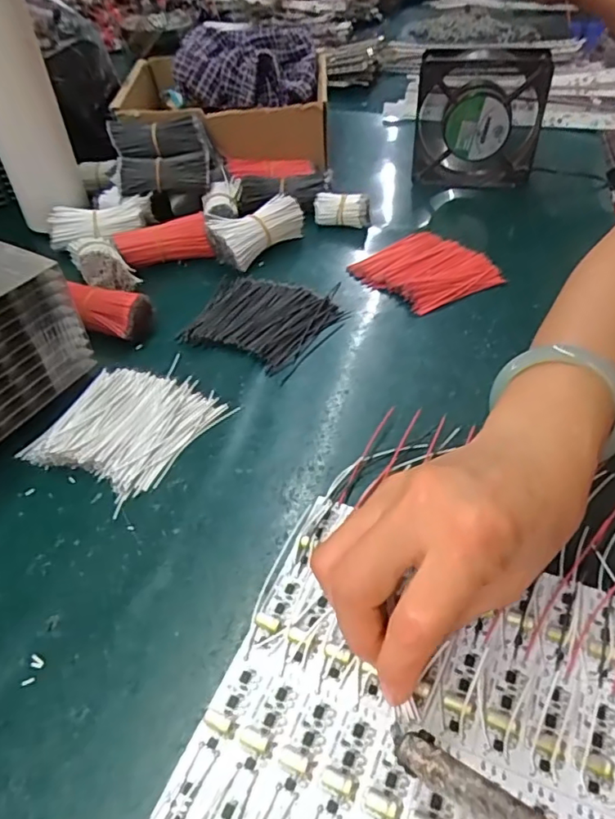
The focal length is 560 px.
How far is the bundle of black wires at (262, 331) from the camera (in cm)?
43.7
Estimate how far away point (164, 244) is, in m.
0.49
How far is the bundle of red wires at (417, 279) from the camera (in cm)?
47.4
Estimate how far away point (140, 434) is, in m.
0.35
